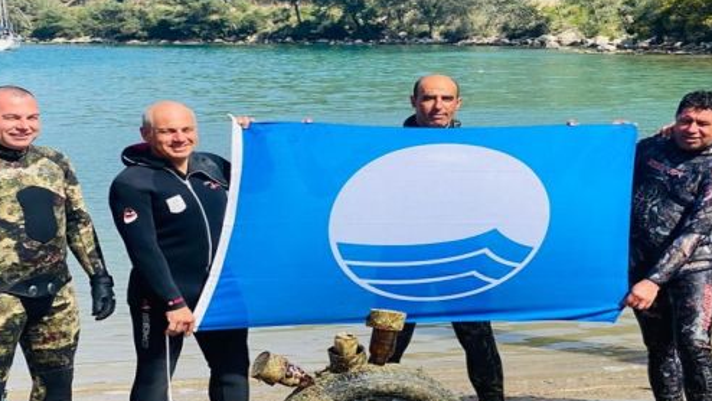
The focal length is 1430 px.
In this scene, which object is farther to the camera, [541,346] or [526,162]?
[541,346]

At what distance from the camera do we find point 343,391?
19.2ft

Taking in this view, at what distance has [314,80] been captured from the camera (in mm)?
77009

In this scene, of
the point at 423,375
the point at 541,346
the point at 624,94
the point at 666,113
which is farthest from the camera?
the point at 624,94

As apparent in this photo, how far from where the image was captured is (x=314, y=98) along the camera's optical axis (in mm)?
62108

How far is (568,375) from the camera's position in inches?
404

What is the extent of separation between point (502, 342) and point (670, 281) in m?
5.56

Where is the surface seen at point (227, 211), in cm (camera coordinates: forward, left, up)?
(640, 57, -5)

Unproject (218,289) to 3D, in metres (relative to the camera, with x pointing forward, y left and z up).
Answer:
(6.41, 0.61, -0.40)

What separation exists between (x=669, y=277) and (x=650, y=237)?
0.86ft

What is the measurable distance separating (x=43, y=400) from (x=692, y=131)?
3228 millimetres

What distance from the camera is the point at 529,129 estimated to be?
6639 millimetres

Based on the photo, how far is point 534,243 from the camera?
6642 millimetres

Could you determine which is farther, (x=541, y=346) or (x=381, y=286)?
(x=541, y=346)

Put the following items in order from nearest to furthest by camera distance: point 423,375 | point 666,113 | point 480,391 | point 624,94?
point 423,375 < point 480,391 < point 666,113 < point 624,94

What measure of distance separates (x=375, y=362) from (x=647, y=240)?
1.61 m

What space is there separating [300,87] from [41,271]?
2559 inches

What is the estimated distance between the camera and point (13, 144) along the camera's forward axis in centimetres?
618

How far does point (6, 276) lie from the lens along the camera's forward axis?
6183 millimetres

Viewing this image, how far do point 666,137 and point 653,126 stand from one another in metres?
36.1

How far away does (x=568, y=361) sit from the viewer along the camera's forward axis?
11274 mm

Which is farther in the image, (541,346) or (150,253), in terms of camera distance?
(541,346)

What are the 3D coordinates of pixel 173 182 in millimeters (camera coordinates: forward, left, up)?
(6452, 818, 81)
